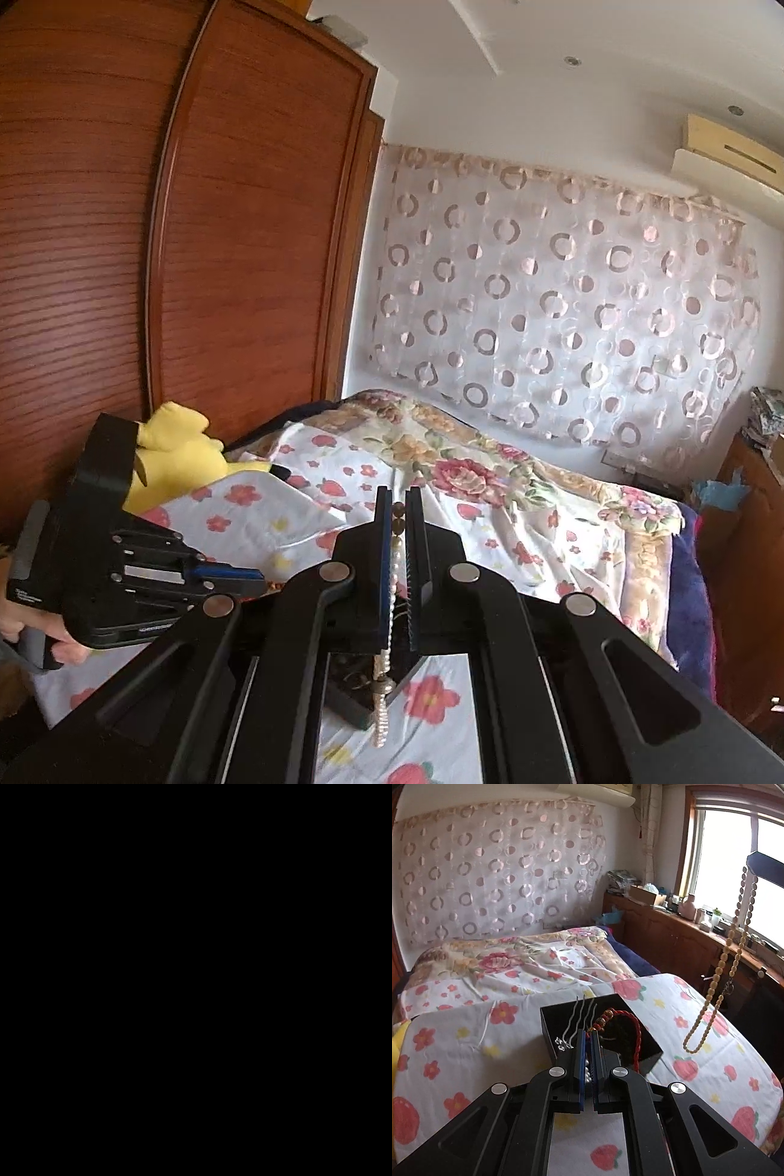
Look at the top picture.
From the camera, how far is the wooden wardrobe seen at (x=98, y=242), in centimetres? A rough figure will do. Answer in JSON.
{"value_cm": 60}
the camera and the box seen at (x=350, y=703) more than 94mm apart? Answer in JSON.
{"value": true}
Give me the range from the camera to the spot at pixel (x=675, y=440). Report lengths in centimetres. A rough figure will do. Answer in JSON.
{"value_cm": 157}
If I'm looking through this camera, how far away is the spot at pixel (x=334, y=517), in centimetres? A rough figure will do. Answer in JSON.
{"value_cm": 51}
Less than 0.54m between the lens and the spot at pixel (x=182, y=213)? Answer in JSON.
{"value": false}
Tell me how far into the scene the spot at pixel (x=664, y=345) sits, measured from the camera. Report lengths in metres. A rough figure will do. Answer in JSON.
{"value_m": 1.54}
